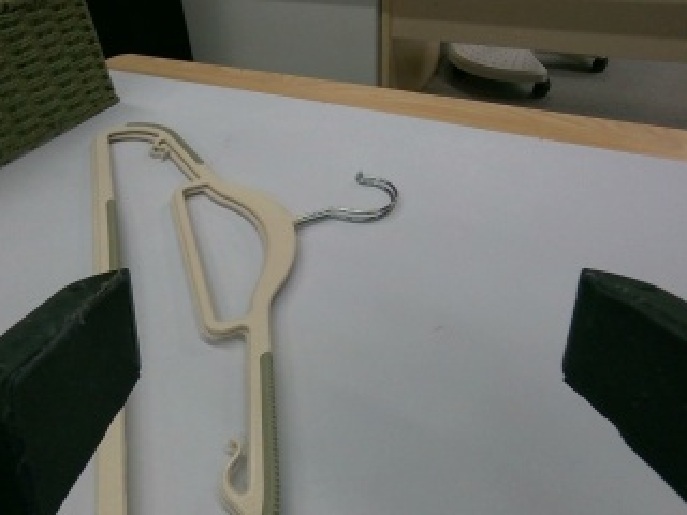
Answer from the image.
Q: Determine whether the point at column 168, row 213 or the point at column 432, row 451 is closer to the camera.
A: The point at column 432, row 451.
Q: Quick check: how far is the point at column 653, row 213 from the point at column 157, row 101?
A: About 18.0in.
Q: Which is at a greater distance from the camera, the point at column 157, row 101 or the point at column 338, row 140?
A: The point at column 157, row 101.
Q: Based on this photo, what's the distance between the point at column 432, row 451 and the point at column 168, row 213?
A: About 9.7in.
Q: Distance from camera: which is greater, the point at column 153, row 131 or the point at column 39, row 477?
A: The point at column 153, row 131.
